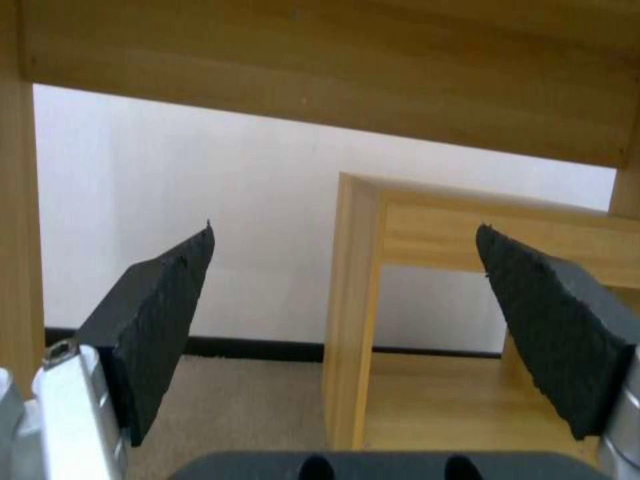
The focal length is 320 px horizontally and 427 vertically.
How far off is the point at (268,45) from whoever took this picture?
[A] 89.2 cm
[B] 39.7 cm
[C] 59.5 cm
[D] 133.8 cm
C
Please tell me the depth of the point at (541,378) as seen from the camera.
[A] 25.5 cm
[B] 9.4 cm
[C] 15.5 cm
B
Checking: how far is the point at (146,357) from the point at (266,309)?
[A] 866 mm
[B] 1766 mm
A
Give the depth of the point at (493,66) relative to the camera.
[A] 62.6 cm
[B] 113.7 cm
A
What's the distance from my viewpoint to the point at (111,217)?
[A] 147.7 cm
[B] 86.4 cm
B
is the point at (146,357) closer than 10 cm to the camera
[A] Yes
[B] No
A
